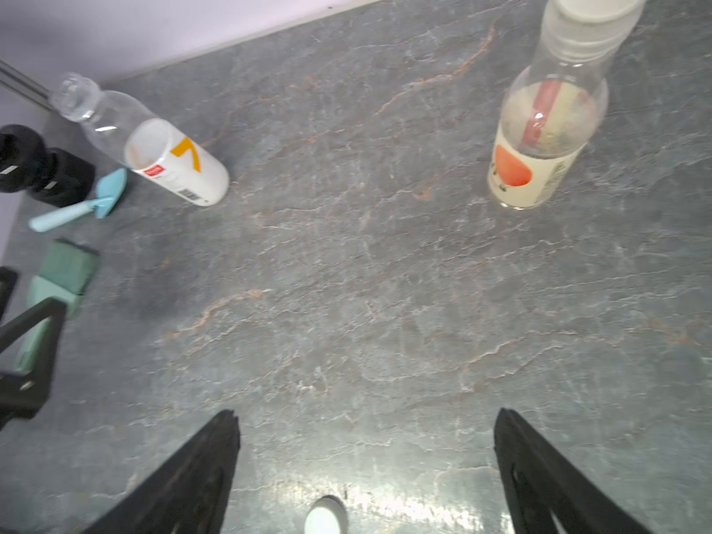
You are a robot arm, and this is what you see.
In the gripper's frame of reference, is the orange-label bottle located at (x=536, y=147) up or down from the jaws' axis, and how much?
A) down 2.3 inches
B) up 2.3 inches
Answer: B
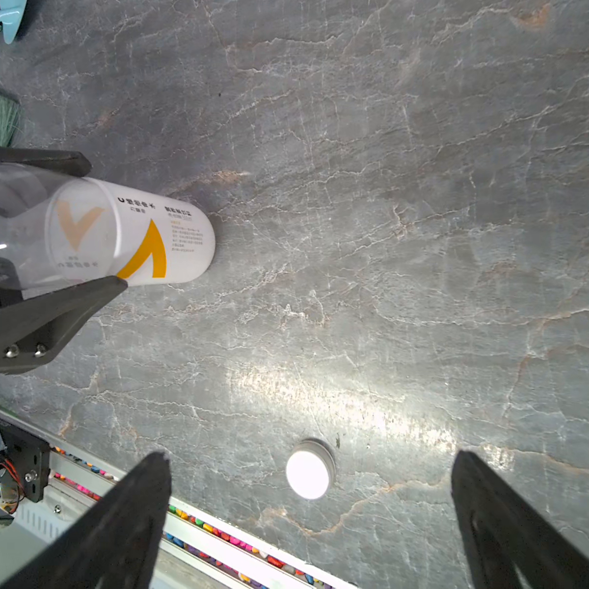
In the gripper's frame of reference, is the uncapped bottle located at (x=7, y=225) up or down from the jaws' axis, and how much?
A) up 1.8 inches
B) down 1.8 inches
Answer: A
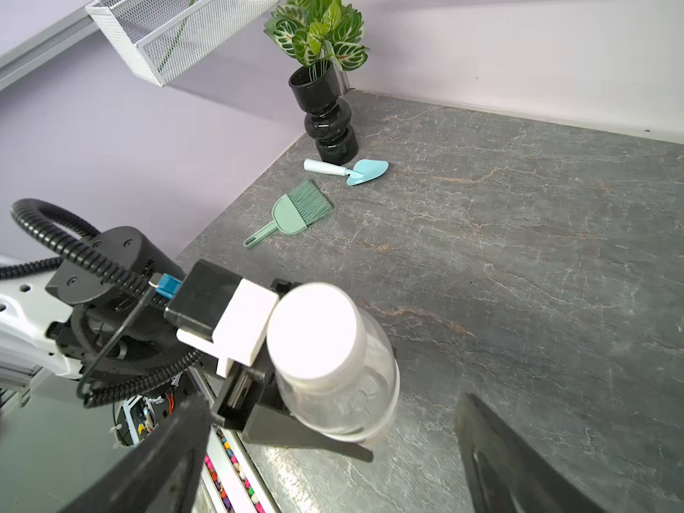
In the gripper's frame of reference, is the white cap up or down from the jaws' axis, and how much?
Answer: Up 0.3 inches.
